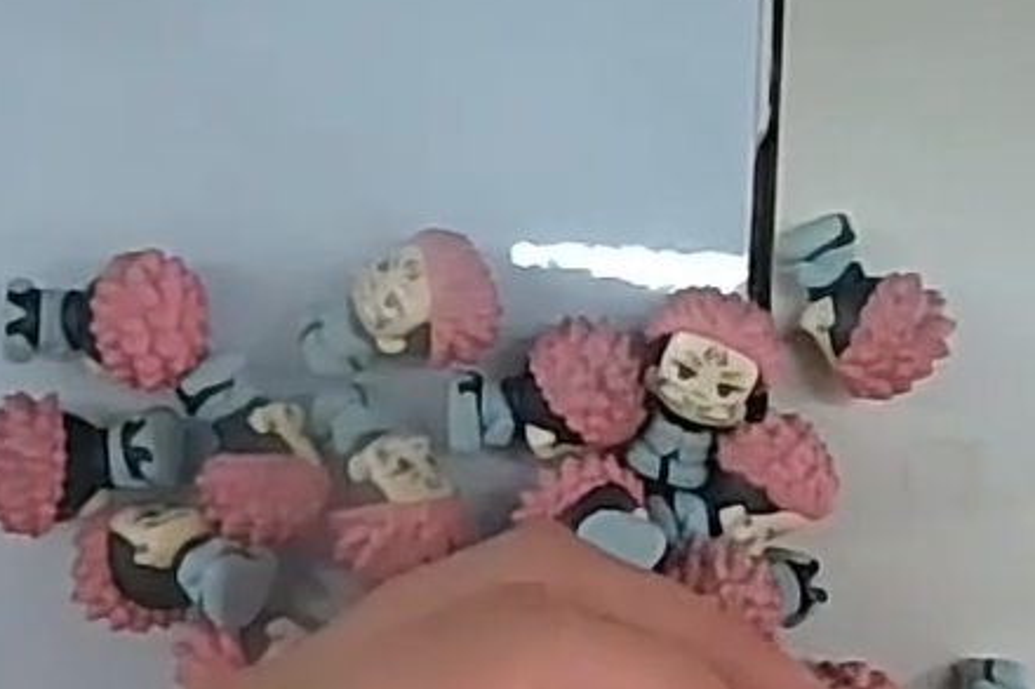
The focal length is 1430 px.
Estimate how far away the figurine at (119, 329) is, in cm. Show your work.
Edges: (4, 320), (211, 320)
Real size ≈ 3.1 cm
Size in pixels = 211 - 4 = 207 px
Depth = focal length * real size / size in pixels = 1430 * 3.1 / 207 = 21.4 cm
